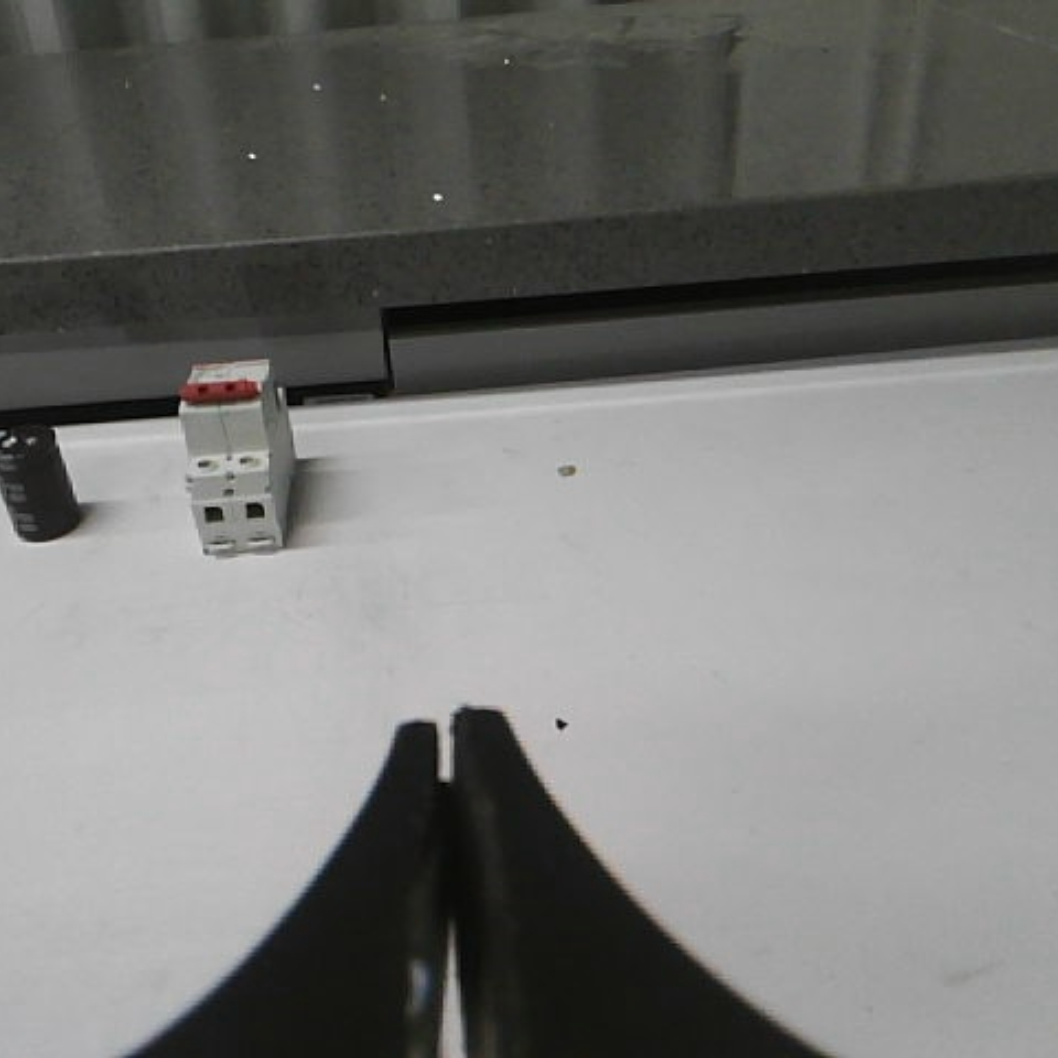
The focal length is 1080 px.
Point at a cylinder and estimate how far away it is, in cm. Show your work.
Position in the image: (25, 461)
Opposite edges: (14, 428), (51, 539)
Span in pixels = √((51 − 14)² + (539 − 428)²) = 117 px
True span ≈ 5.2 cm
Depth = focal length × true span ÷ span in pixels = 1080 × 5.2 ÷ 117 = 48.0 cm
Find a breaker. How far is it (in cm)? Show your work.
Position in the image: (236, 428)
Opposite edges: (229, 363), (249, 552)
Span in pixels = √((249 − 229)² + (552 − 363)²) = 190 px
True span ≈ 8.4 cm
Depth = focal length × true span ÷ span in pixels = 1080 × 8.4 ÷ 190 = 47.7 cm
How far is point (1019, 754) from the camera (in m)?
0.354
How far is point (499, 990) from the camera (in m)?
0.070
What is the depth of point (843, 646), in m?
0.402
